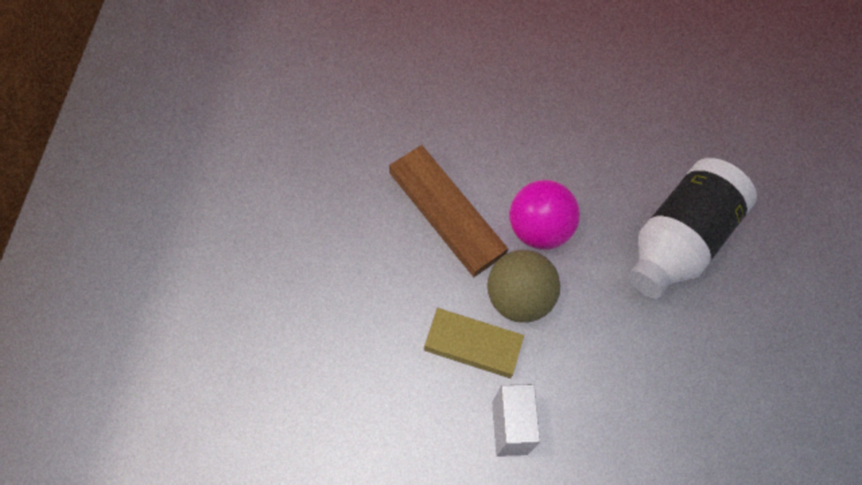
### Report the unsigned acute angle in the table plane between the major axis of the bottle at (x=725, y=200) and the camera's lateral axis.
50°.

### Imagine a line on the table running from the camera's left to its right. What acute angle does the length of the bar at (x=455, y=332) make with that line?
18°.

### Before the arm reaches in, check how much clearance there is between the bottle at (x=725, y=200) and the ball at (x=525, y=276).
2 inches.

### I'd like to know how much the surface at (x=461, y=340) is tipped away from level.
0°.

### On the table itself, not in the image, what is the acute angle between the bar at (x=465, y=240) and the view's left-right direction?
53°.

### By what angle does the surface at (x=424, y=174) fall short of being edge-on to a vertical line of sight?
90°.

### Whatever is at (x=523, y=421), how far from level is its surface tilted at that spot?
0°.

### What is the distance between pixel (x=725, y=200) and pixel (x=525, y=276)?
7 inches.

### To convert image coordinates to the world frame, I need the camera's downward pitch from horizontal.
67°.

